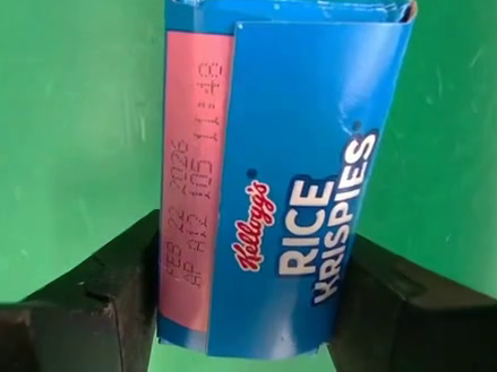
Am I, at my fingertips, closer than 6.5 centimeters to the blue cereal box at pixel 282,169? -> Yes.
